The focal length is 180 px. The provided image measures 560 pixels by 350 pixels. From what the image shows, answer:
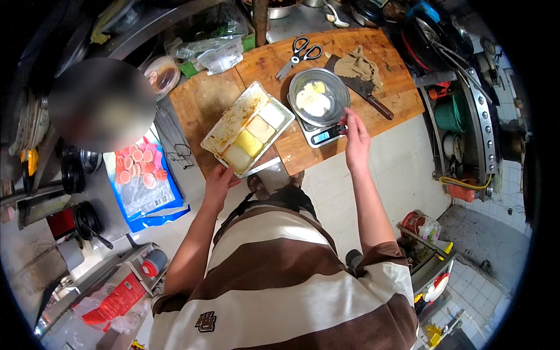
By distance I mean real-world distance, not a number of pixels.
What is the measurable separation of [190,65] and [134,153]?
349 mm

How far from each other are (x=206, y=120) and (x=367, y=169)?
0.44 meters

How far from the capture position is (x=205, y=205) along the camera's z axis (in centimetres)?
39.6

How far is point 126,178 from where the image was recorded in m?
0.51

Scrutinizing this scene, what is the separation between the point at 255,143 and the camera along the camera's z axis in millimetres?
472

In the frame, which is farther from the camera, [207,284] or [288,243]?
[288,243]

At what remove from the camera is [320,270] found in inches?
10.06

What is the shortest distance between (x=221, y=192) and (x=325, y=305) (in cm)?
32.3

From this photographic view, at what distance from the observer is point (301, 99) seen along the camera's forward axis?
1.455 ft

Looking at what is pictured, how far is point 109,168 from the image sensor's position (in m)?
0.51

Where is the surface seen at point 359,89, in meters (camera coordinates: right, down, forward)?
(0.306, -0.302, 0.457)

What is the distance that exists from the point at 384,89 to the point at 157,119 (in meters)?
0.79

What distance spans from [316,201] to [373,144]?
65.9cm

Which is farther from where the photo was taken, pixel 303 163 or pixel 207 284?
pixel 303 163

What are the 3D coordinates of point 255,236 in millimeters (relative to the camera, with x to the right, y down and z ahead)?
(-16, 96, 317)

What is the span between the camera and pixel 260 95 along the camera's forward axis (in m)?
0.40

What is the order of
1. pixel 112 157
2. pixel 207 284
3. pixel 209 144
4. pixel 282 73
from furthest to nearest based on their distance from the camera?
1. pixel 112 157
2. pixel 282 73
3. pixel 209 144
4. pixel 207 284

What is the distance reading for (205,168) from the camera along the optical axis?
1.652ft

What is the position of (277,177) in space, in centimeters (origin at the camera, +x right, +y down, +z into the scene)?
(10.3, -4.5, 131.5)

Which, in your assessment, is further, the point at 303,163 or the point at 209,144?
the point at 303,163

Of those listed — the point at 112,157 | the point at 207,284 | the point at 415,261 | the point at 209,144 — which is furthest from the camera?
the point at 415,261

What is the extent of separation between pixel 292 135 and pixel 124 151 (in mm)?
590

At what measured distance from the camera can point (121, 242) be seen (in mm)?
1325
